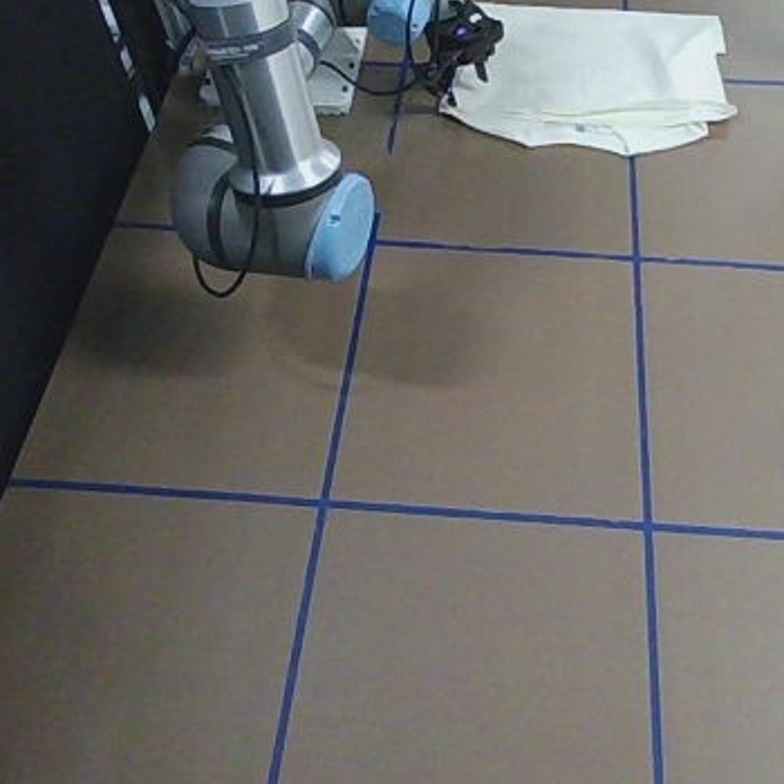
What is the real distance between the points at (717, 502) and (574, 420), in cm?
20.3
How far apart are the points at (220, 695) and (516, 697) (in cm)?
32.1
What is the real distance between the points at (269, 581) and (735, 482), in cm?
57.8
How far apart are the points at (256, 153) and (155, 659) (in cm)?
57.5
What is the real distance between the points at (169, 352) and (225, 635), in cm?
39.1
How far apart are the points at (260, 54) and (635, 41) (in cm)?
92.2
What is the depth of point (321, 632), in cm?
93.5
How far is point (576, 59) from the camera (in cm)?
147.0
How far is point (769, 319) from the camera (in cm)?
117.6
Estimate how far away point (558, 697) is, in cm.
89.8
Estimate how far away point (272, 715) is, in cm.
88.9
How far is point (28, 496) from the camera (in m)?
1.022
